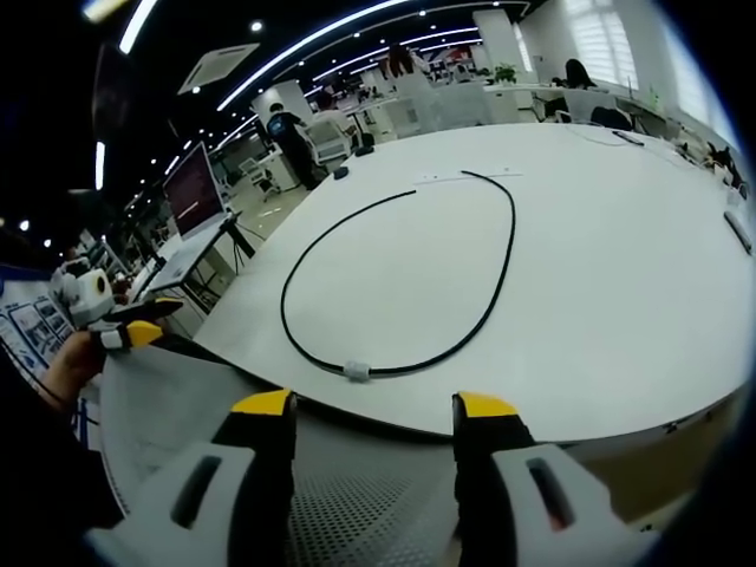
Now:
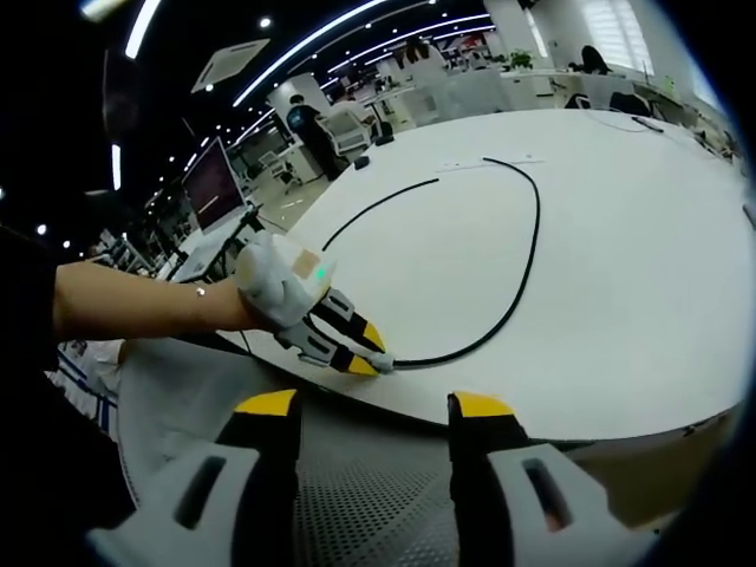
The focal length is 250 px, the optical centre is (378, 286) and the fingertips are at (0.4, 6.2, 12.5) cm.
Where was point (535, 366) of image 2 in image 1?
[509, 371]
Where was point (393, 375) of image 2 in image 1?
[369, 383]
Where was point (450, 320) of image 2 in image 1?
[425, 329]
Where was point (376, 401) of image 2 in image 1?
[352, 408]
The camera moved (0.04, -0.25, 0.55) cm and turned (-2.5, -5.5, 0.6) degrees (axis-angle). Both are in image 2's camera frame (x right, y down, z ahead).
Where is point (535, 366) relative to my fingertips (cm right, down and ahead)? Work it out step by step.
Same point in image 1: (509, 371)
Lens distortion: too large to triangulate
Depth ≈ 21.1 cm
Right of the camera ≈ 16.3 cm
Down from the camera ≈ 8.3 cm
Offset = (right, down, depth) − fingertips = (16.3, 8.3, 21.1) − (0.4, 6.2, 12.5) = (15.9, 2.1, 8.6) cm
Would closing now pinch that exact spot? no
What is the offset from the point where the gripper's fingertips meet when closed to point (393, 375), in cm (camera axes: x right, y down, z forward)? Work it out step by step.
Same point in image 1: (369, 383)
Lens distortion: small
With the camera's turn undone = (369, 383) rotated by (2.5, 5.5, -0.6) degrees = (394, 371)
Shift in y = 371 − 375 = -4 px, too small to triangulate
Depth ≈ 28.2 cm
Right of the camera ≈ 1.9 cm
Down from the camera ≈ 10.5 cm
Offset = (right, down, depth) − fingertips = (1.9, 10.5, 28.2) − (0.4, 6.2, 12.5) = (1.5, 4.3, 15.7) cm
Would closing now pinch that exact spot? no
